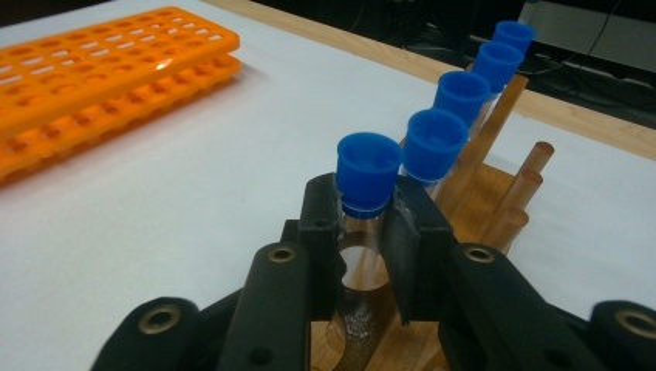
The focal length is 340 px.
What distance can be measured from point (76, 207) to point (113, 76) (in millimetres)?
107

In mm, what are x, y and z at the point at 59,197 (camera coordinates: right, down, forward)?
(-190, 9, 237)

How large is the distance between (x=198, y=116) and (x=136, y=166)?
0.075 metres

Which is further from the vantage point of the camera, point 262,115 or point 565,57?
point 565,57

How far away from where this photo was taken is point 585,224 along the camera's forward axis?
229 millimetres

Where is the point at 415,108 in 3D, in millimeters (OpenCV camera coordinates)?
(85, -74, 326)

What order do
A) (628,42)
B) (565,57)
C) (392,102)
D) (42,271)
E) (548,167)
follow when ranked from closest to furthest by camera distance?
(42,271)
(548,167)
(392,102)
(628,42)
(565,57)

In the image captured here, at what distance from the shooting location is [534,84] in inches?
64.03

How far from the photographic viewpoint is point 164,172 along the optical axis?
0.257 meters

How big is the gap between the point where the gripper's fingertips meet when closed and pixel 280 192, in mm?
139

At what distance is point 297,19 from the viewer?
542 mm

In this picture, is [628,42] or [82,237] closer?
[82,237]

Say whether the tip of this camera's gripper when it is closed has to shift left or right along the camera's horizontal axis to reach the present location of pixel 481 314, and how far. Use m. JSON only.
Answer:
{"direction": "right", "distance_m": 0.016}

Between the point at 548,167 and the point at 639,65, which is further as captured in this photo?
the point at 639,65

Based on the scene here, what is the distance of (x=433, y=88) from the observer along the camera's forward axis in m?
0.353

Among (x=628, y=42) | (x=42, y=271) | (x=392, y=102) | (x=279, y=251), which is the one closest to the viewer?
(x=279, y=251)

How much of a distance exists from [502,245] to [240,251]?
14.5 centimetres

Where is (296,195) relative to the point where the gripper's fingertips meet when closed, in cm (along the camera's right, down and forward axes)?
(-3.1, 0.1, 13.0)

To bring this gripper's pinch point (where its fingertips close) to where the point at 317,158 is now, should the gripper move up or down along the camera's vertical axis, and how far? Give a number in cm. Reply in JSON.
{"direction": "up", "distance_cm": 2.8}

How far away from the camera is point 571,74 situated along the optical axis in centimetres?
169.5

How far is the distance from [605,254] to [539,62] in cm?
194.3

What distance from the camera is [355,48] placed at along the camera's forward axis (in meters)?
0.469

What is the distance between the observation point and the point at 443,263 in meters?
0.073

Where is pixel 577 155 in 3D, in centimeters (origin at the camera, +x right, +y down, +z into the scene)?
(21.2, -2.5, 28.2)

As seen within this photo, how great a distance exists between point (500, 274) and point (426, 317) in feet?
0.079

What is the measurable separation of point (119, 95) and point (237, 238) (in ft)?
0.520

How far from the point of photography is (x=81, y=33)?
31.8 cm
